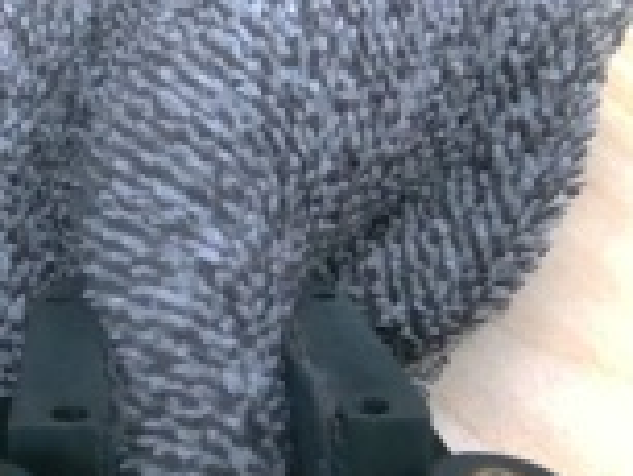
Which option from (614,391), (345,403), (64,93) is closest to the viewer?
(345,403)

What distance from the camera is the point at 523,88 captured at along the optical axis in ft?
0.312

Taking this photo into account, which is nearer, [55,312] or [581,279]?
[55,312]

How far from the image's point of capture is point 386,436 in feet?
0.233

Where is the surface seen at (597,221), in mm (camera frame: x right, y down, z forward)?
(40, -2, 147)

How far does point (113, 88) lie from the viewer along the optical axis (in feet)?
0.284

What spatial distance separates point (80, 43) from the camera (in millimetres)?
94

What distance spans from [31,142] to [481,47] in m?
0.045

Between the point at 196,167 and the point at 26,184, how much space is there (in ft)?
0.068

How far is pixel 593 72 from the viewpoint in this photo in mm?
99

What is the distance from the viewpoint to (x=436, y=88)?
0.091m

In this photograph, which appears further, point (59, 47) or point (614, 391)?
point (614, 391)

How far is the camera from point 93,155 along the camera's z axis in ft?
0.280

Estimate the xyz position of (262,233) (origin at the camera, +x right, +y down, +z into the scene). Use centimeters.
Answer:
(-0.5, 0.0, 8.2)

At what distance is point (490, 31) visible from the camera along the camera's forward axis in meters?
0.093

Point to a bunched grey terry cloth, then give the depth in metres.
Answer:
(287,68), 0.085 metres
